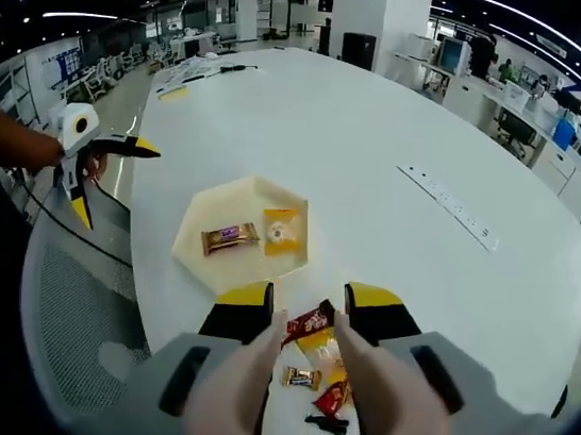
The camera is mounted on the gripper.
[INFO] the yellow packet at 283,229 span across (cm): 5
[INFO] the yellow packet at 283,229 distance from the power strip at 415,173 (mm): 335
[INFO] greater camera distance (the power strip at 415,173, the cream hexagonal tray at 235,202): power strip
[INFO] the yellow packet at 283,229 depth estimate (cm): 32
